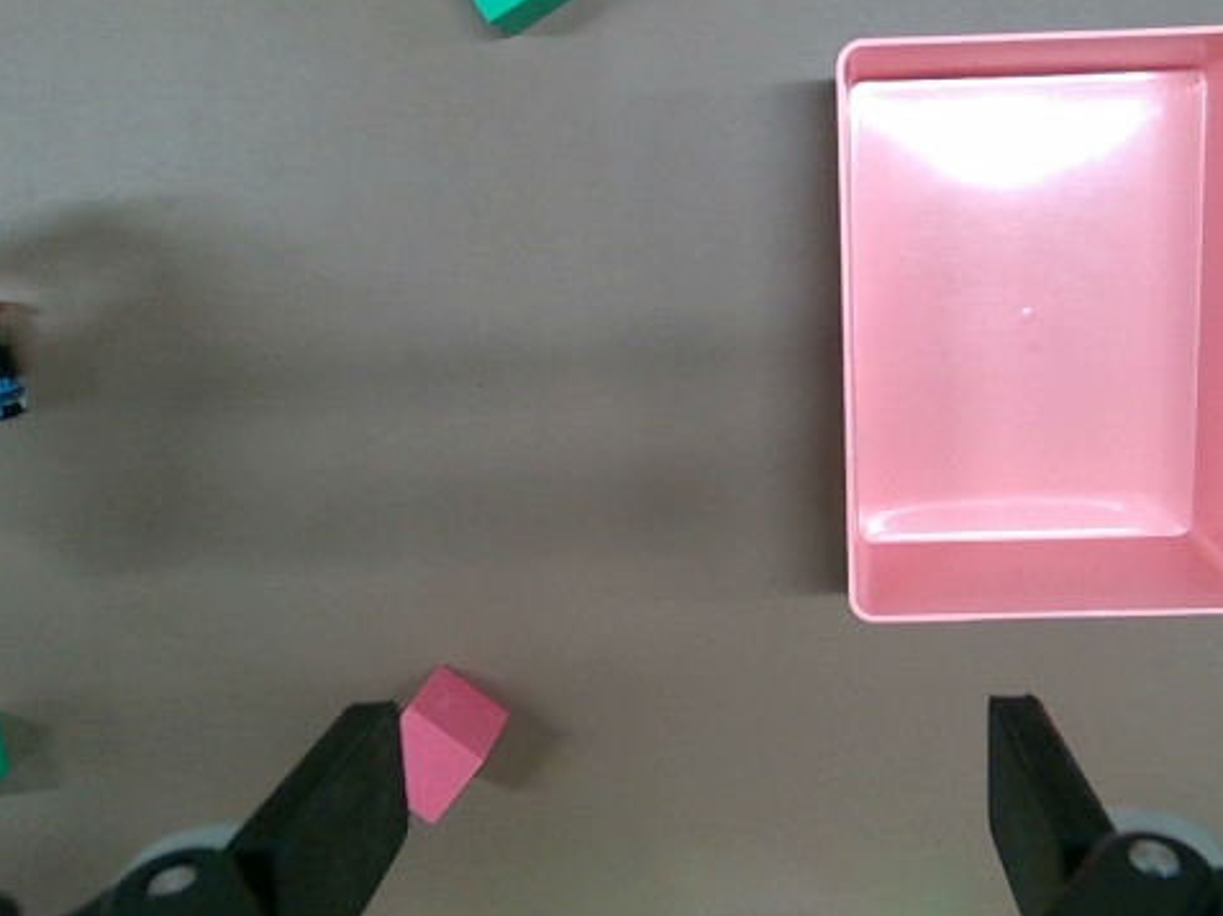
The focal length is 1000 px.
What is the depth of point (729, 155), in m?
0.62
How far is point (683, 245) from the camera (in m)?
0.64
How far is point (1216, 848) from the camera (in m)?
0.69
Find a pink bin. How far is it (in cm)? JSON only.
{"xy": [1065, 593], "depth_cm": 58.2}
